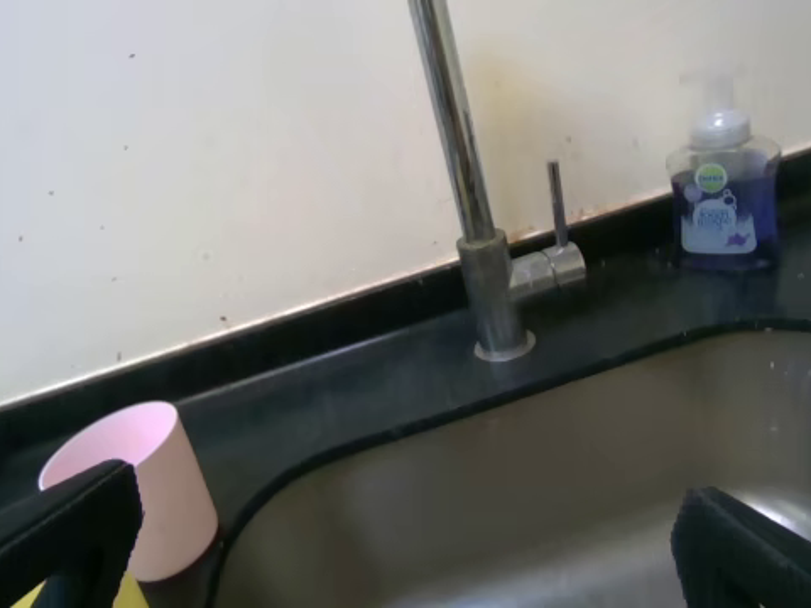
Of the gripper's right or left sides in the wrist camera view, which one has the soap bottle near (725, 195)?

right

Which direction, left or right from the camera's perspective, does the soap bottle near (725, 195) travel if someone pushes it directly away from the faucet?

right

